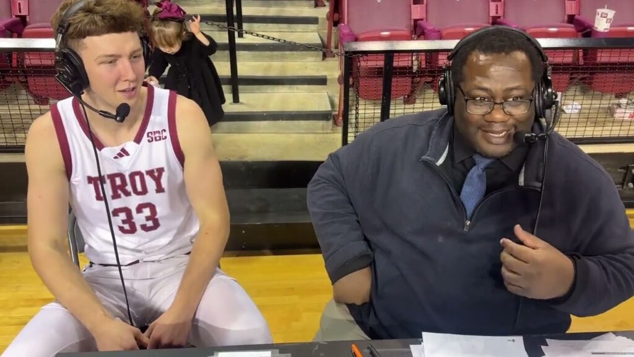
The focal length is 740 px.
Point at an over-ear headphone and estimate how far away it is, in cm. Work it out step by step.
Pixel: (540, 87)
Edges: (446, 66), (556, 92)
Size in pixels = sqrt((556 - 446)^2 + (92 - 66)^2) = 113 px
True size: about 21.1 cm
Distance = focal length * true size / size in pixels = 740 * 21.1 / 113 = 138.2 cm
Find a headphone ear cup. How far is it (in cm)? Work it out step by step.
Pixel: (71, 71)
Edges: (60, 49), (81, 93)
Size in pixels = sqrt((81 - 60)^2 + (93 - 49)^2) = 49 px
True size: about 9.9 cm
Distance = focal length * true size / size in pixels = 740 * 9.9 / 49 = 149.5 cm
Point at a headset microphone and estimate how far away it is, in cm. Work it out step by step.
Pixel: (115, 116)
Edges: (75, 97), (127, 115)
Size in pixels = sqrt((127 - 75)^2 + (115 - 97)^2) = 55 px
True size: about 11.5 cm
Distance = focal length * true size / size in pixels = 740 * 11.5 / 55 = 154.7 cm
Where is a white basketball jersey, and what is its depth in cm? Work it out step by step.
Pixel: (129, 185)
Edges: (72, 97), (155, 260)
Size in pixels = sqrt((155 - 72)^2 + (260 - 97)^2) = 183 px
True size: about 40.9 cm
Distance = focal length * true size / size in pixels = 740 * 40.9 / 183 = 165.4 cm
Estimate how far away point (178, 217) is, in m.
1.722
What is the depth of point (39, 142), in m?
1.589
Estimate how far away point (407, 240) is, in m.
1.492
